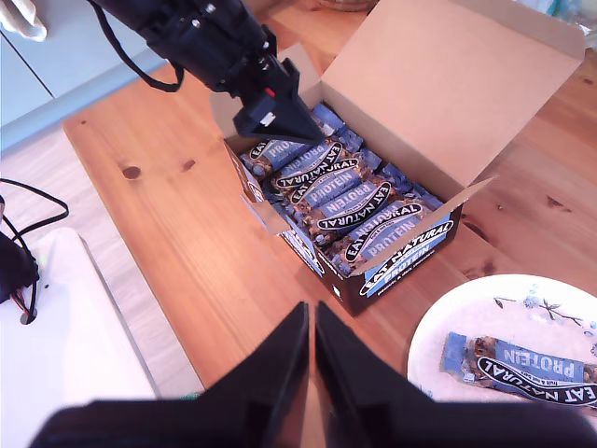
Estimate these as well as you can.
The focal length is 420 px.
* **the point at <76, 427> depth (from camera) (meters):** 0.053
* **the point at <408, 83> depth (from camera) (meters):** 0.444
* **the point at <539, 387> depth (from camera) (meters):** 0.337
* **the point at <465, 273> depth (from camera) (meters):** 0.434
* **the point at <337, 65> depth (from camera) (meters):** 0.500
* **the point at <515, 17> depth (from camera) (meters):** 0.384
